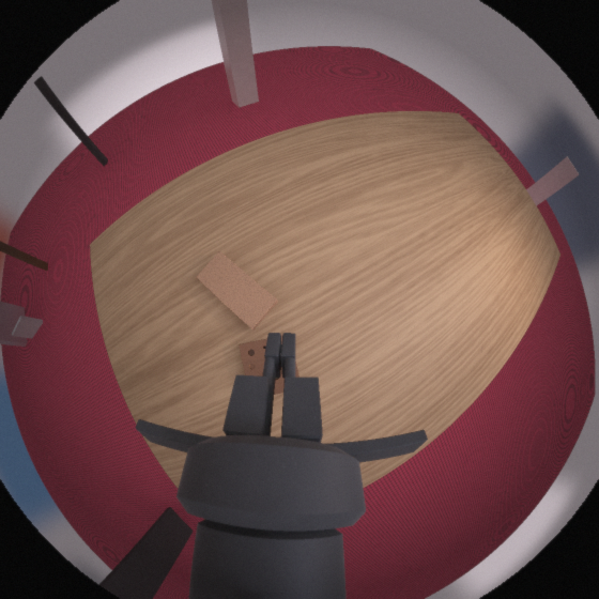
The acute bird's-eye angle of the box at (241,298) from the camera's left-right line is 40 degrees.
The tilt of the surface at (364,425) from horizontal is 0 degrees.
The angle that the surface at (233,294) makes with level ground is 0 degrees.
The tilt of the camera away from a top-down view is 11 degrees.
